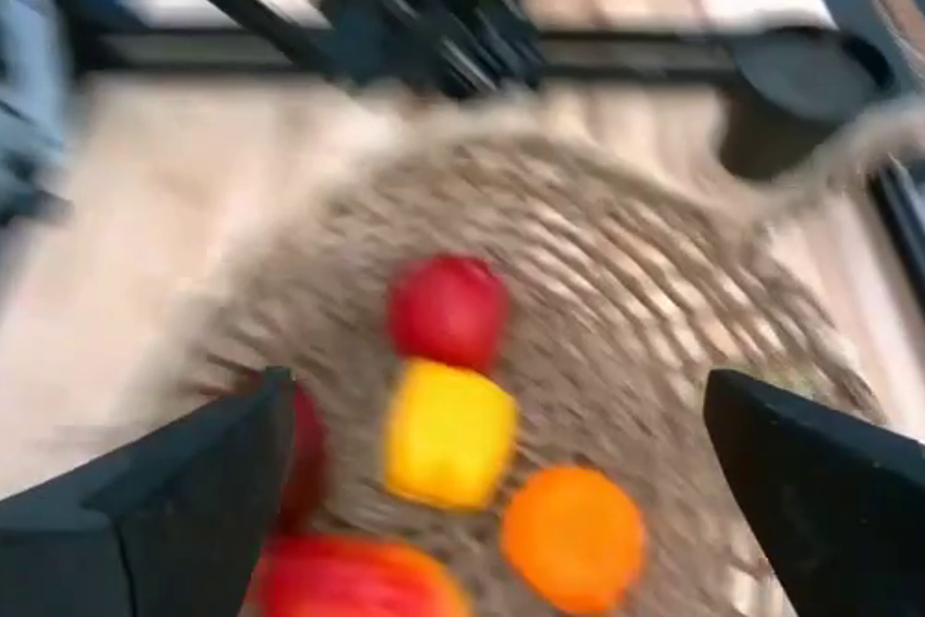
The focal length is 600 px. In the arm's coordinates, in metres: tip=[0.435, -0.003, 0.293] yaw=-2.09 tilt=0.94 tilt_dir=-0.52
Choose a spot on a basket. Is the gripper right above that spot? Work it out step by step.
Basket: at (656, 300)
Where the gripper would land: (474, 588)
Offset right in the image ≈ 0.105 m
Offset up in the image ≈ 0.137 m
Image right, in the arm's axes = (cos(yaw), sin(yaw)) = (cos(-2.09), sin(-2.09)) = (-0.496, -0.868)
Image up, in the arm's axes = (-sin(yaw), cos(yaw)) = (0.868, -0.496)
Move = offset right × image right + offset up × image up = 0.105 × (-0.496, -0.868) + 0.137 × (0.868, -0.496) = (0.067, -0.159) m
Goal = tip + move = (0.435, -0.003) + (0.067, -0.159) = (0.502, -0.162) m
Length of the move = √(0.067² + (-0.159)²) = 0.173 m
Lined up (within 0.02 m)? 0.173 ≥ 0.02, so no
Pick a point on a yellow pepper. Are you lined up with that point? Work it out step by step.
Yellow pepper: at (451, 420)
Where the gripper would land: (474, 588)
Offset right in the image ≈ -0.013 m
Offset up in the image ≈ 0.077 m
Image right, in the arm's axes = (cos(yaw), sin(yaw)) = (cos(-2.09), sin(-2.09)) = (-0.496, -0.868)
Image up, in the arm's axes = (-sin(yaw), cos(yaw)) = (0.868, -0.496)
Move = offset right × image right + offset up × image up = -0.013 × (-0.496, -0.868) + 0.077 × (0.868, -0.496) = (0.073, -0.027) m
Goal = tip + move = (0.435, -0.003) + (0.073, -0.027) = (0.508, -0.030) m
Length of the move = √(0.073² + (-0.027)²) = 0.078 m
Lined up (within 0.02 m)? 0.078 ≥ 0.02, so no
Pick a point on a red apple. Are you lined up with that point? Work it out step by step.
Red apple: at (447, 296)
Where the gripper would land: (474, 588)
Offset right in the image ≈ -0.015 m
Offset up in the image ≈ 0.151 m
Image right, in the arm's axes = (cos(yaw), sin(yaw)) = (cos(-2.09), sin(-2.09)) = (-0.496, -0.868)
Image up, in the arm's axes = (-sin(yaw), cos(yaw)) = (0.868, -0.496)
Move = offset right × image right + offset up × image up = -0.015 × (-0.496, -0.868) + 0.151 × (0.868, -0.496) = (0.139, -0.062) m
Goal = tip + move = (0.435, -0.003) + (0.139, -0.062) = (0.574, -0.065) m
Length of the move = √(0.139² + (-0.062)²) = 0.152 m
Lined up (within 0.02 m)? 0.152 ≥ 0.02, so no
